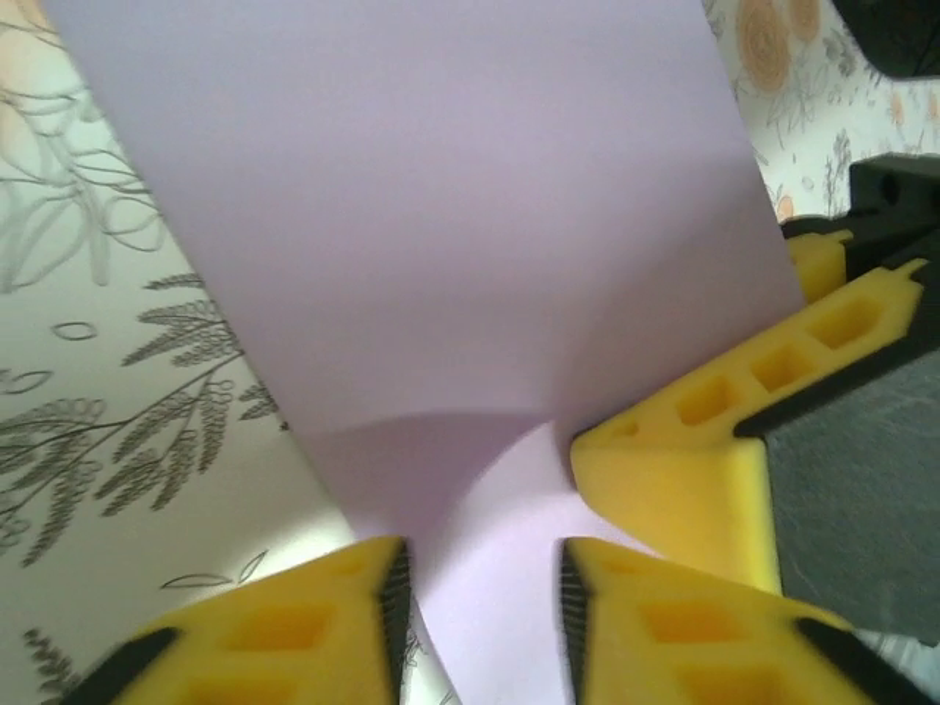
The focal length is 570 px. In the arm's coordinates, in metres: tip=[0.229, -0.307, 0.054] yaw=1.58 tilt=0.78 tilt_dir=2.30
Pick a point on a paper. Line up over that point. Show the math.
Paper: pixel (467, 223)
Going straight down, the gripper lands at: (381, 517)
Error right in the picture ≈ 0.010 m
Error up in the picture ≈ 0.061 m
Picture right, in the arm's axes = (cos(yaw), sin(yaw)) = (cos(1.58), sin(1.58)) = (-0.009, 1.000)
Picture up, in the arm's axes = (-sin(yaw), cos(yaw)) = (-1.000, -0.009)
Move = error right * picture right + error up * picture up = 0.010 * (-0.009, 1.000) + 0.061 * (-1.000, -0.009) = (-0.061, 0.009) m
Goal = tip + move = (0.229, -0.307) + (-0.061, 0.009) = (0.168, -0.298) m
Length of the move = sqrt((-0.061)^2 + 0.009^2) = 0.062 m
Lined up before the move (within 0.02 m)? 0.062 >= 0.02, so no
